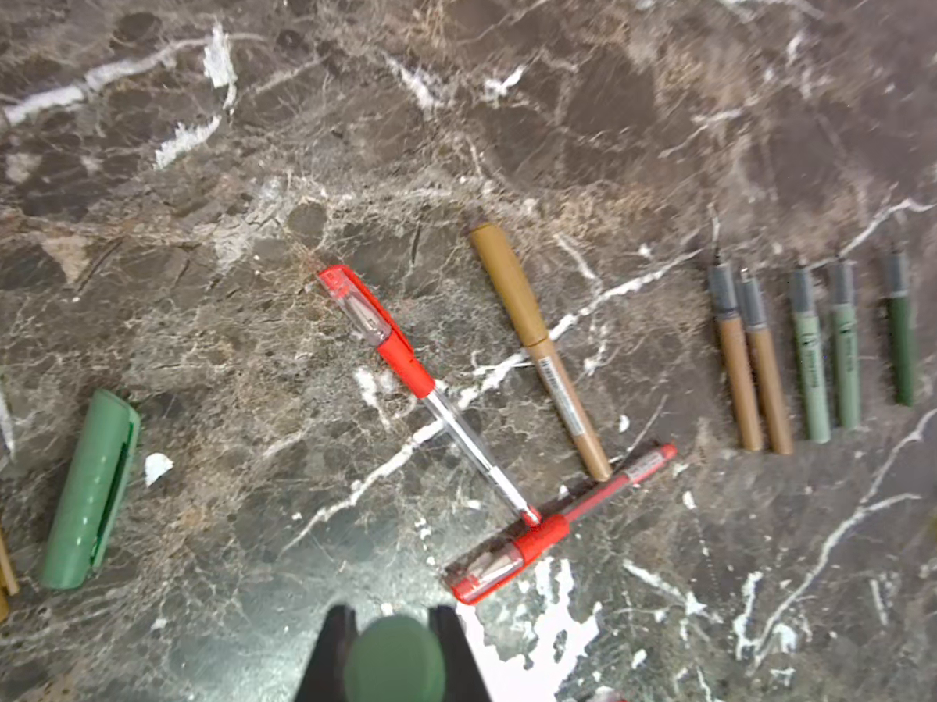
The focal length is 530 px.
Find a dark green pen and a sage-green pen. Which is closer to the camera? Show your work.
Dark green pen: at (900, 311), depth ≈ 39.9 cm
Sage-green pen: at (801, 294), depth ≈ 34.6 cm
Comparison: 34.6 < 39.9
Answer: sage-green pen
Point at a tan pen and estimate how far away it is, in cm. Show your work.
Pixel: (509, 282)
Edge pixels: (482, 225), (607, 479)
Size in pixels = √((607 − 482)² + (479 − 225)²) = 283 px
True size ≈ 13.7 cm
Depth = focal length × true size / size in pixels = 530 × 13.7 / 283 = 25.7 cm
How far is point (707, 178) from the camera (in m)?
0.32
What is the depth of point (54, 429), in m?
0.17
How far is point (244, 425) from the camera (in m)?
0.20
